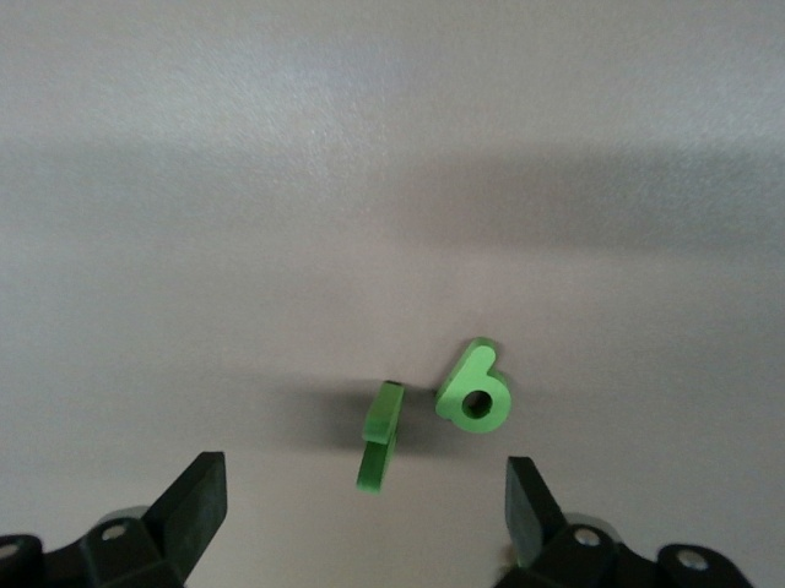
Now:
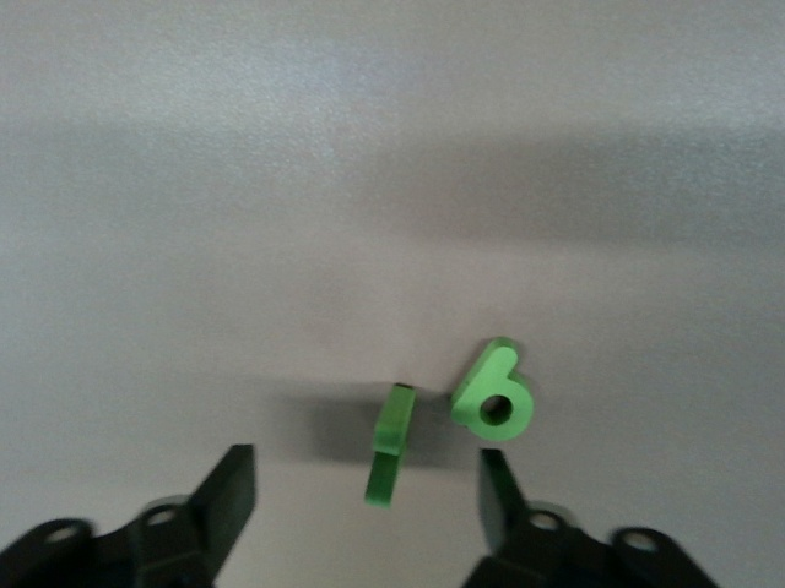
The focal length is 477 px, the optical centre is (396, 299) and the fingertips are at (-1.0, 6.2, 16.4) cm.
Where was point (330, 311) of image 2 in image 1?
[325, 314]
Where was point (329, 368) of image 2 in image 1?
[324, 366]
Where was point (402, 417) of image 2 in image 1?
[392, 411]
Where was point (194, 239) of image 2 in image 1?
[201, 249]
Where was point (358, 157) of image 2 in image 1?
[350, 175]
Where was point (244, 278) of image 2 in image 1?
[247, 285]
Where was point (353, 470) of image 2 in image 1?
[345, 459]
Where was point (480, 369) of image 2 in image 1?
[461, 366]
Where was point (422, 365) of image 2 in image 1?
[410, 363]
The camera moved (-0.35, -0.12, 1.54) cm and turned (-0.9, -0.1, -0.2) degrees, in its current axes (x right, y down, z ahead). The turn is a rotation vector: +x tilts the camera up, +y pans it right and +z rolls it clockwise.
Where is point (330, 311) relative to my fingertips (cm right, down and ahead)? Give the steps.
In image 1: (325, 314)
Lens distortion: small
Corrected for the turn = (325, 314) rotated by (0.9, 0.1, 0.2) degrees = (326, 306)
Shift in y = 306 - 311 = -5 px, too small to triangulate
Depth by eye ≈ 16.1 cm
Right of the camera = (x - centre x) * depth / focal length = (330 - 396) * 16.1 / 477 = -2.2 cm
Down from the camera = (y - centre y) * depth / focal length = (311 - 299) * 16.1 / 477 = 0.4 cm
From the fingertips = (right, down, depth) - fingertips = (-2.2, 0.4, 16.1) - (-1.0, 6.2, 16.4) = (-1.2, -5.8, -0.3) cm
Between the fingers? no
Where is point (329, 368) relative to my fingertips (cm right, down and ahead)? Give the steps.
In image 1: (324, 366)
Lens distortion: small, but the parallax is too slight for a reliable depth
Depth by eye ≈ 16.8 cm
Right of the camera = (x - centre x) * depth / focal length = (329 - 396) * 16.8 / 477 = -2.4 cm
Down from the camera = (y - centre y) * depth / focal length = (368 - 299) * 16.8 / 477 = 2.4 cm
From the fingertips = (right, down, depth) - fingertips = (-2.4, 2.4, 16.8) - (-1.0, 6.2, 16.4) = (-1.4, -3.8, 0.4) cm
Between the fingers? no
